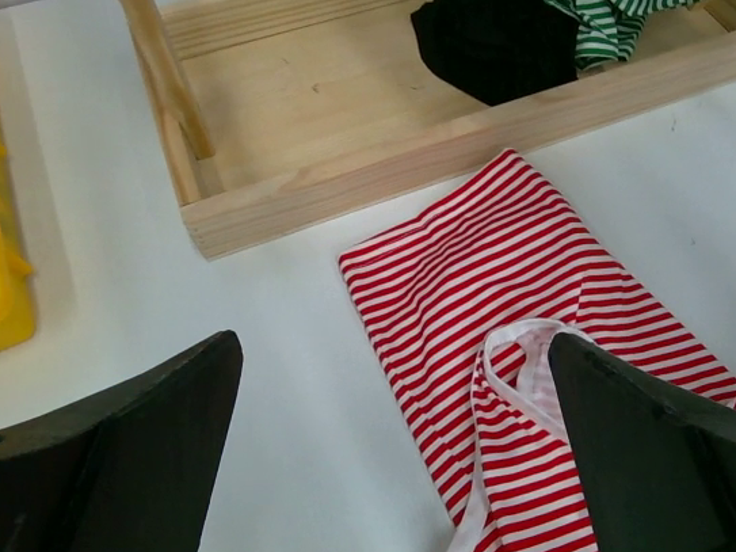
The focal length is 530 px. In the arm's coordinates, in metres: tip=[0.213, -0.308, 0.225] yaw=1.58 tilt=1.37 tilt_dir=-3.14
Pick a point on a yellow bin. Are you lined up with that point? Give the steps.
Yellow bin: pixel (3, 313)
Where the gripper would land if it went straight down: (390, 472)
Gap right in the image ≈ -0.243 m
Gap up in the image ≈ 0.080 m
Image right, in the arm's axes = (cos(yaw), sin(yaw)) = (cos(1.58), sin(1.58)) = (-0.009, 1.000)
Image up, in the arm's axes = (-sin(yaw), cos(yaw)) = (-1.000, -0.009)
Move = gap right × image right + gap up × image up = -0.243 × (-0.009, 1.000) + 0.080 × (-1.000, -0.009) = (-0.078, -0.244) m
Target = tip + move = (0.213, -0.308) + (-0.078, -0.244) = (0.135, -0.552) m
Length of the move = √((-0.078)² + (-0.244)²) = 0.256 m
Lined up (within 0.02 m)? 0.256 ≥ 0.02, so no
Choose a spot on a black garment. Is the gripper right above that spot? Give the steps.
Black garment: pixel (491, 38)
Where the gripper would land if it went straight down: (390, 472)
Gap right in the image ≈ 0.085 m
Gap up in the image ≈ 0.389 m
Image right, in the arm's axes = (cos(yaw), sin(yaw)) = (cos(1.58), sin(1.58)) = (-0.009, 1.000)
Image up, in the arm's axes = (-sin(yaw), cos(yaw)) = (-1.000, -0.009)
Move = gap right × image right + gap up × image up = 0.085 × (-0.009, 1.000) + 0.389 × (-1.000, -0.009) = (-0.390, 0.081) m
Target = tip + move = (0.213, -0.308) + (-0.390, 0.081) = (-0.177, -0.227) m
Length of the move = √((-0.390)² + 0.081²) = 0.398 m
Lined up (within 0.02 m)? 0.398 ≥ 0.02, so no
